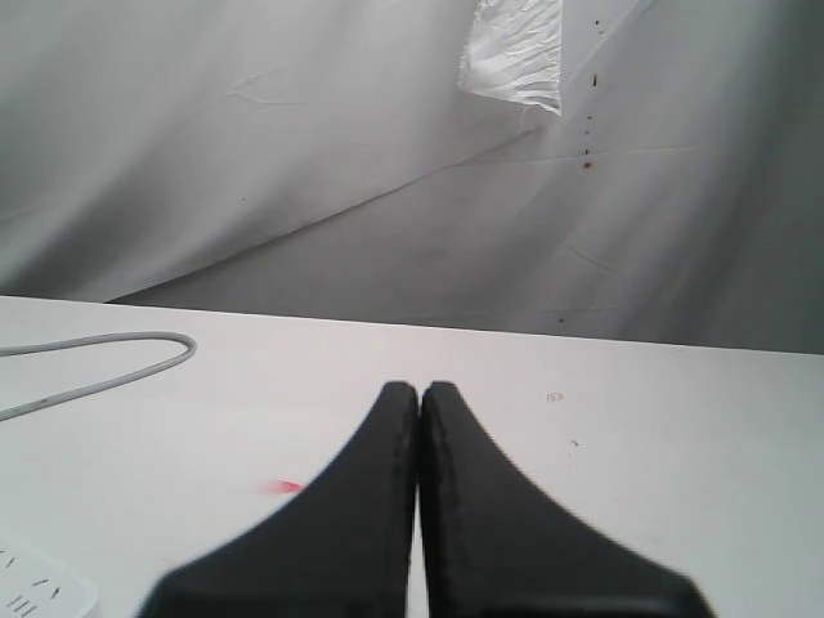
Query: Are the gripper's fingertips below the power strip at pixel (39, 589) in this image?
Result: No.
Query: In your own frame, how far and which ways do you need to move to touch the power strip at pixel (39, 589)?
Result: Left: 0.20 m, down: 0.20 m, forward: 0.16 m.
